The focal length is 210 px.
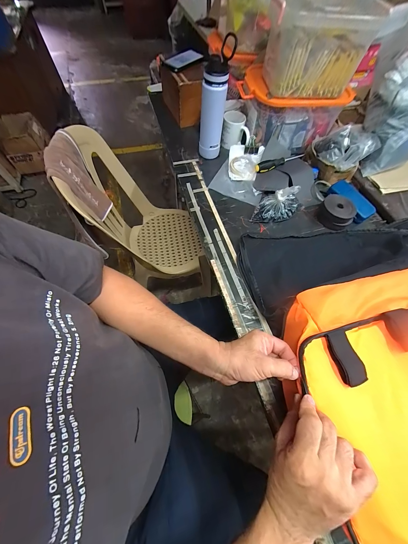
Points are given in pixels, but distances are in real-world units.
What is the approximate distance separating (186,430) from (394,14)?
1470mm

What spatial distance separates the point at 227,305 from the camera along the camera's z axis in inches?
20.74

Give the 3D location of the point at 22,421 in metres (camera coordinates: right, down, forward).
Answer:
(-0.142, 0.116, 0.166)

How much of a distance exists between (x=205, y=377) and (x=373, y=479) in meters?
0.953

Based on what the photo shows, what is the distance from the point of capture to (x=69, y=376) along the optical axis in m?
0.215

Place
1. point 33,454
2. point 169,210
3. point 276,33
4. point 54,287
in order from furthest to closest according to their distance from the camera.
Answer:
point 169,210, point 276,33, point 54,287, point 33,454

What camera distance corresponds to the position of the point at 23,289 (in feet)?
0.670

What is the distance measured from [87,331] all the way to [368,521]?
0.432 metres

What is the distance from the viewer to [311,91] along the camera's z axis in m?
0.632

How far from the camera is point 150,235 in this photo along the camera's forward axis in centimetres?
103.2

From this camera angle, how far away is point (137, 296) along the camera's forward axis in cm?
35.2

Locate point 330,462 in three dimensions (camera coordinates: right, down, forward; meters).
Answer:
(0.140, 0.211, 0.235)

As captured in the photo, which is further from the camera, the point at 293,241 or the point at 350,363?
the point at 293,241

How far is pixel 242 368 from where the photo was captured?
0.302 m

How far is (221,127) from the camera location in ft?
2.287

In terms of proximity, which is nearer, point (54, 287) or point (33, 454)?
point (33, 454)

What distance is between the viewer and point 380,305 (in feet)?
1.387

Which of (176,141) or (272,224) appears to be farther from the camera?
(176,141)

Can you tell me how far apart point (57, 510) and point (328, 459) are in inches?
10.29

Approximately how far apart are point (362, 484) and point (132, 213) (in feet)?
6.515

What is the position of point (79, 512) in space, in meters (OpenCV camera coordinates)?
(-0.102, 0.196, 0.174)

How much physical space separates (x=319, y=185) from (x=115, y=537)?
91.4 centimetres

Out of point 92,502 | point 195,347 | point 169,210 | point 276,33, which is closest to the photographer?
point 92,502
